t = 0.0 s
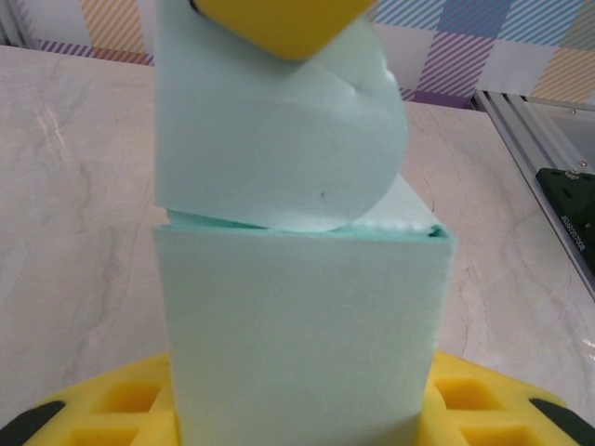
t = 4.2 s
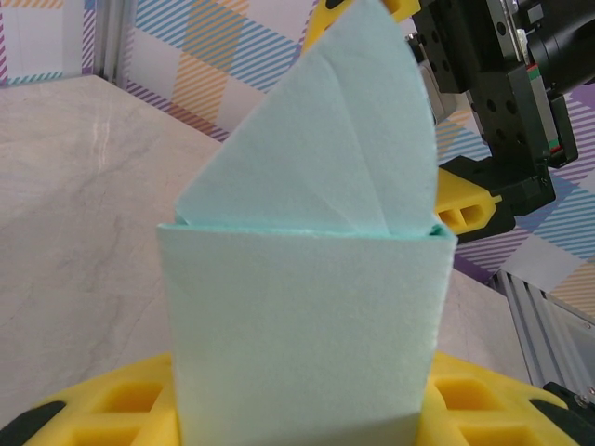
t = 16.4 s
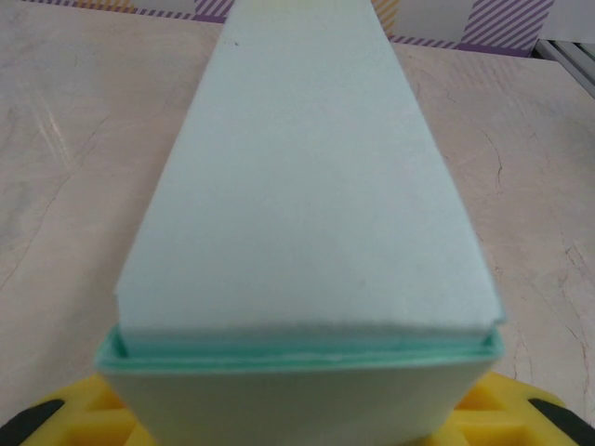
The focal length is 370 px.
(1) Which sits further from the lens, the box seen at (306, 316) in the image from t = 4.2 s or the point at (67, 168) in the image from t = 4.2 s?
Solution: the point at (67, 168) in the image from t = 4.2 s
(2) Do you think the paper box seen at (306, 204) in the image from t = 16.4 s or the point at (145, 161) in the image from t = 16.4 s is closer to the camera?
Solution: the paper box seen at (306, 204) in the image from t = 16.4 s
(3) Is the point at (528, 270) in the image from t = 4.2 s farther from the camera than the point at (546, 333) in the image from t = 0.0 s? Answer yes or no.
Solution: yes
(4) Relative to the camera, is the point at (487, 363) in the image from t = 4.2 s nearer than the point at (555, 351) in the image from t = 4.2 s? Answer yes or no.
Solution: yes
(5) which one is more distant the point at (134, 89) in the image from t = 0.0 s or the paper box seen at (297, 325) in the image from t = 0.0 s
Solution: the point at (134, 89) in the image from t = 0.0 s
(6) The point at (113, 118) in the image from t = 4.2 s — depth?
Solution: 0.487 meters
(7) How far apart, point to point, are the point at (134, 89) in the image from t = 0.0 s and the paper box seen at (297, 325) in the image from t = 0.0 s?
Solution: 0.499 meters
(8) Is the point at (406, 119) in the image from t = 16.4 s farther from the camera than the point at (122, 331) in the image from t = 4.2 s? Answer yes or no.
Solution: no
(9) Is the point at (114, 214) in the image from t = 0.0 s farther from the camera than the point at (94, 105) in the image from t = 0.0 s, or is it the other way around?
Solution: the point at (94, 105) in the image from t = 0.0 s
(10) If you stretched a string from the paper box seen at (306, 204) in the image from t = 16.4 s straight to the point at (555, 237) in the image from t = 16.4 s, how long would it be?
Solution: 0.201 meters
